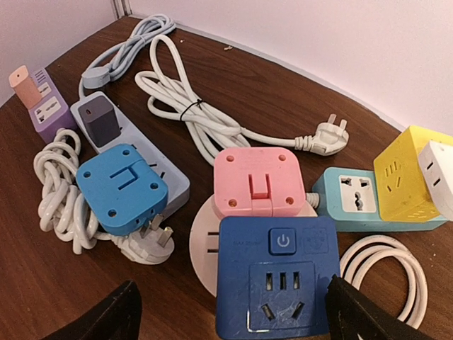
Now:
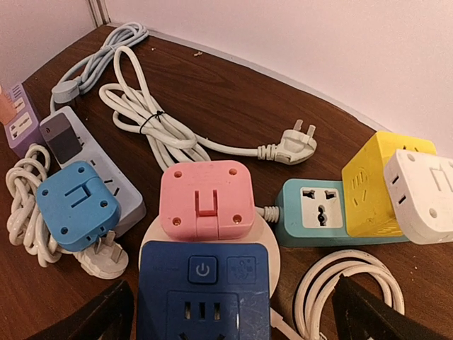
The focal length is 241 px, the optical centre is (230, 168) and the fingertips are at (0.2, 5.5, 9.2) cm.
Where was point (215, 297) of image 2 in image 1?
[294, 266]
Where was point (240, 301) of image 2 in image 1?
[316, 269]
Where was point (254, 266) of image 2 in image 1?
[326, 237]
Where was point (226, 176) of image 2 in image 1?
[276, 161]
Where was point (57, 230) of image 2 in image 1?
[104, 213]
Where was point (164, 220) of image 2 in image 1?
[220, 202]
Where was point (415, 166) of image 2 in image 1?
[445, 155]
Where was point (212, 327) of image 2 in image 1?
[292, 296]
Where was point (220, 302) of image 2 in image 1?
[299, 271]
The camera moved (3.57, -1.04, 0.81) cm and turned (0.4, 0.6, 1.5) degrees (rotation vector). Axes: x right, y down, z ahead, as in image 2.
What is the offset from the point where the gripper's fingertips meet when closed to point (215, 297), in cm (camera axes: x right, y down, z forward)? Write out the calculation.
Same point in image 1: (294, 266)
Lens distortion: too large to triangulate
Depth ≈ 9.3 cm
Right of the camera ≈ -0.6 cm
Down from the camera ≈ 5.5 cm
From the fingertips = (right, down, depth) - fingertips = (-0.6, 5.5, 9.3) - (0.2, 5.5, 9.2) = (-0.8, 0.0, 0.1) cm
Between the fingers? yes
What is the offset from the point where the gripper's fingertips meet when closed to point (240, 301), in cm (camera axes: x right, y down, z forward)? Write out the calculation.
Same point in image 1: (316, 269)
Lens distortion: too large to triangulate
Depth ≈ 9.2 cm
Right of the camera ≈ 0.4 cm
Down from the camera ≈ 5.7 cm
From the fingertips = (right, down, depth) - fingertips = (0.4, 5.7, 9.2) - (0.2, 5.5, 9.2) = (0.2, 0.2, 0.0) cm
Between the fingers? yes
